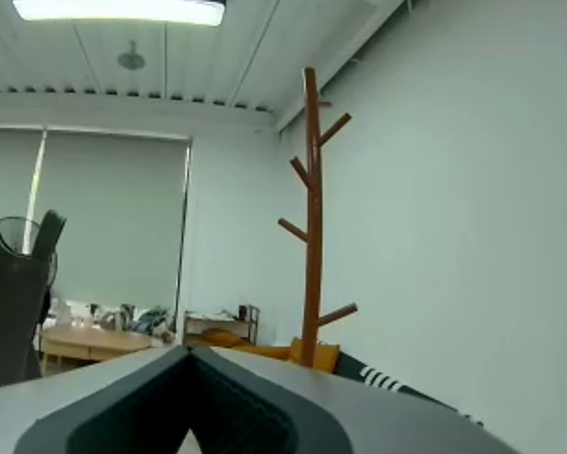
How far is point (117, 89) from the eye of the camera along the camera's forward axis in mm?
2258

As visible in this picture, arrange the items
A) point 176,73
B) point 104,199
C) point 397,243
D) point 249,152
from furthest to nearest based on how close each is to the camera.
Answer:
point 249,152
point 104,199
point 176,73
point 397,243

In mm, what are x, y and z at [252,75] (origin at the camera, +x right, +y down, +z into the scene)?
(-218, -1350, 2299)

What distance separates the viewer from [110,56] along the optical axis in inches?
69.11

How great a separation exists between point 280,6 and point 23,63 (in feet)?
7.51

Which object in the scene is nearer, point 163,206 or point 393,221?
point 393,221

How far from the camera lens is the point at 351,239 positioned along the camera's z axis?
196.5 cm

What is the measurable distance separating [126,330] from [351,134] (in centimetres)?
256.7

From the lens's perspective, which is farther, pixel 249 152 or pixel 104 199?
pixel 249 152

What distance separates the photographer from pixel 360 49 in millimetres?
1929

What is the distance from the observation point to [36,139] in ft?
7.06

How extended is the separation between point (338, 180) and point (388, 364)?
1.29 metres

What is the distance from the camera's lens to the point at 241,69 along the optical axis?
2207 mm

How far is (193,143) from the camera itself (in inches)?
106.65

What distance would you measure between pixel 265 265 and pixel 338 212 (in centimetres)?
100.6

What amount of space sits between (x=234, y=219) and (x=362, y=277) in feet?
4.63

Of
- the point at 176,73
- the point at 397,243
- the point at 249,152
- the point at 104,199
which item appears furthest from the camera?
the point at 249,152

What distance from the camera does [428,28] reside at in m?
1.35

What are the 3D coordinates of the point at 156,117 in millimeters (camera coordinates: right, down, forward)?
(-1277, -1150, 2562)

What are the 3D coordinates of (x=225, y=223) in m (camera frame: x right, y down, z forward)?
(-0.567, -0.033, 2.725)

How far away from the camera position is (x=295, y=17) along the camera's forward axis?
1.68 meters

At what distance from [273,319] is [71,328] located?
1.93 meters

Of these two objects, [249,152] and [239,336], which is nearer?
[239,336]
